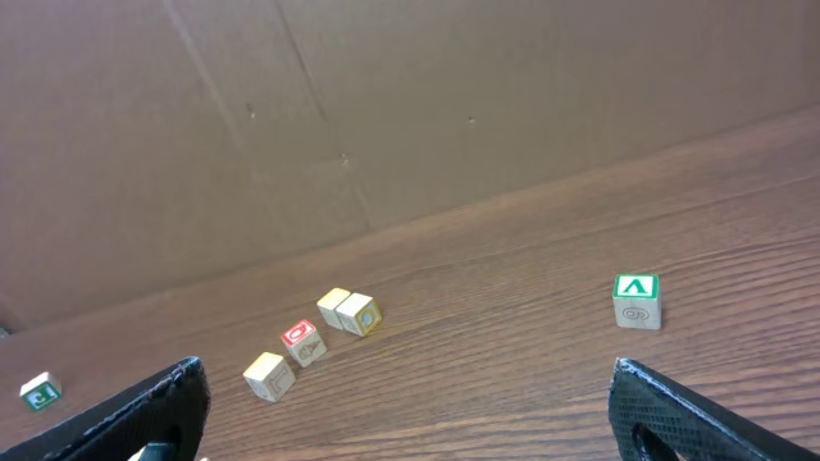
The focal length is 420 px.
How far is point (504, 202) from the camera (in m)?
0.581
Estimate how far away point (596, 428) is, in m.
0.258
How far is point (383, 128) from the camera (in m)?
0.581
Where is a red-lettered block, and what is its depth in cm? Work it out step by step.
Pixel: (305, 346)
Edge pixels: (292, 326), (315, 357)
Size in pixels = √((315 - 292)² + (357 - 326)²) = 39 px
Actual size ≈ 3.9 cm
Distance from the camera = focal length · actual size / size in pixels = 420 · 3.9 / 39 = 42.0 cm
